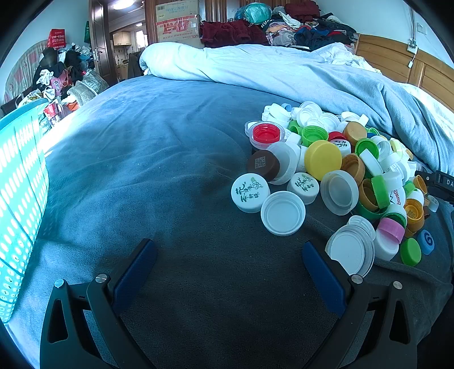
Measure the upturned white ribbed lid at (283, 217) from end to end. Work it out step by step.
Real size ≈ 3.3 cm
Edge pixels: (283, 190), (283, 236)
Size in pixels = 236 − 190 = 46 px
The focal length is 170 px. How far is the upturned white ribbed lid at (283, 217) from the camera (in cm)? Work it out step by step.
Distance from the camera = focal length × real size / size in pixels = 170 × 3.3 / 46 = 12.2 cm
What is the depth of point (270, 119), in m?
0.23
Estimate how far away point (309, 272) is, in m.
0.09
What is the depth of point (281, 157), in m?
0.15
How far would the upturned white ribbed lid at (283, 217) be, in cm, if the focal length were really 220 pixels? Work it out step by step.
Distance from the camera = focal length × real size / size in pixels = 220 × 3.3 / 46 = 15.8 cm
